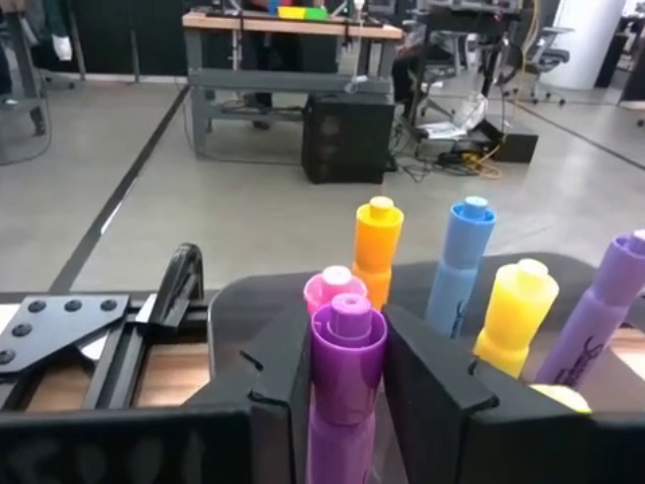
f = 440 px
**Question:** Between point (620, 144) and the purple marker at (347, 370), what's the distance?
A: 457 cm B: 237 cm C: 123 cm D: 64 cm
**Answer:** A

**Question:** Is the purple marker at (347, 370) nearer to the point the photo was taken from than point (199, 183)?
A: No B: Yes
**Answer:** B

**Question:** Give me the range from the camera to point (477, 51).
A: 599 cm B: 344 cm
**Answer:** B

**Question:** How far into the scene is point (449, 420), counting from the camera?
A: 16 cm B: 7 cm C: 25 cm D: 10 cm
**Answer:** B

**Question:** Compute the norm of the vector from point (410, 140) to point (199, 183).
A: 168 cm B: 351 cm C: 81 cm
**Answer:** A

